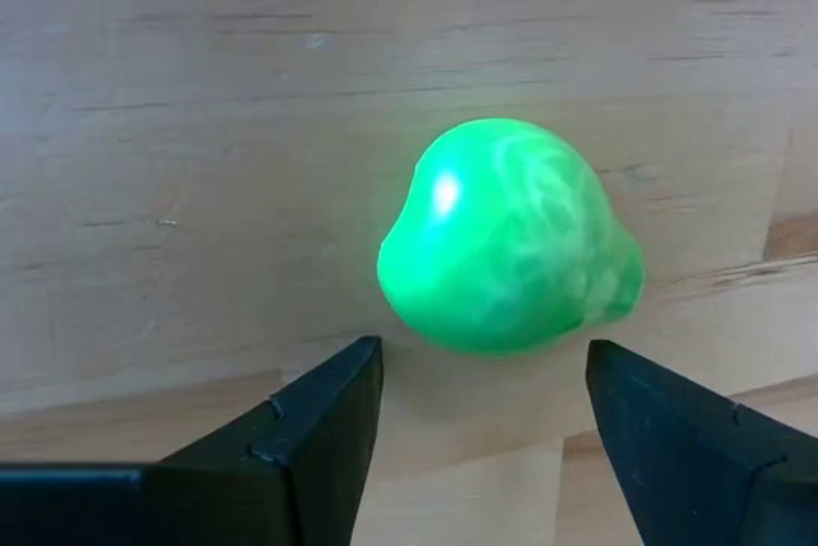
From the fingertips, the distance to the green fruit comes to 40 mm.
